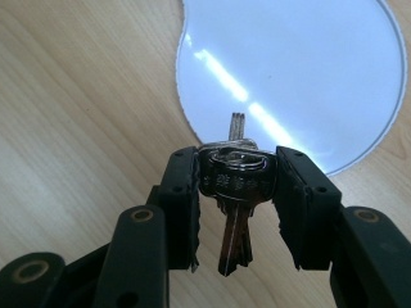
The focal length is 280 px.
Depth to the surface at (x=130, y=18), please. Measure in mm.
approximately 224 mm
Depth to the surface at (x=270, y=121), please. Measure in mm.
approximately 211 mm
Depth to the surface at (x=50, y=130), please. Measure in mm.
approximately 229 mm
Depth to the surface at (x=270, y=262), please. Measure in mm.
approximately 215 mm
